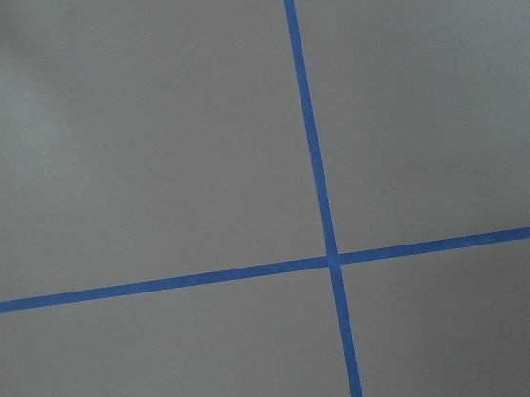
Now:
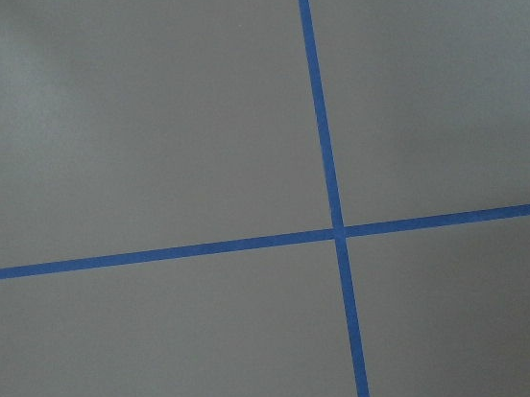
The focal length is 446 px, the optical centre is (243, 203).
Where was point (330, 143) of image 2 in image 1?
[323, 172]
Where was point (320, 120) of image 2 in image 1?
[312, 150]
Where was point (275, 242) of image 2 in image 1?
[271, 270]
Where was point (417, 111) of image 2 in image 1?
[407, 139]
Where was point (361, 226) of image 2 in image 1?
[355, 253]
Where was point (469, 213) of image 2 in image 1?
[462, 238]
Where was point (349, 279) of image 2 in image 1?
[345, 306]
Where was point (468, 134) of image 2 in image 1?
[457, 161]
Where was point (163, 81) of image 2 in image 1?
[160, 115]
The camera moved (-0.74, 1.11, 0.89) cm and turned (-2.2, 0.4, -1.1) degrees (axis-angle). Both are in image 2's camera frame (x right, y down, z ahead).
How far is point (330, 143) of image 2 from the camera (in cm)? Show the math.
In image 1: (323, 172)
Lens distortion: small
With the camera's turn undone = (323, 172) rotated by (2.2, -0.4, 1.1) degrees = (321, 156)
Shift in y = 156 − 143 = 13 px
Pixels from centre = 156 − 203 = -47 px
Depth = (focal length × move down − pixels from centre × move ahead) ÷ shift = (446 × 1.11 − (-47) × 0.89) ÷ 13 = (495.06 − (-41.83)) ÷ 13 = 536.89 ÷ 13 = 41.3 cm
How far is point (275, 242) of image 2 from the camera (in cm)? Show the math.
In image 1: (271, 270)
Lens distortion: small
With the camera's turn undone = (271, 270) rotated by (2.2, -0.4, 1.1) degrees = (267, 253)
Shift in y = 253 − 242 = 11 px
Pixels from centre = 253 − 203 = 50 px
Depth = (focal length × move down − pixels from centre × move ahead) ÷ shift = (446 × 1.11 − 50 × 0.89) ÷ 11 = (495.06 − 44.5) ÷ 11 = 450.56 ÷ 11 = 41.0 cm
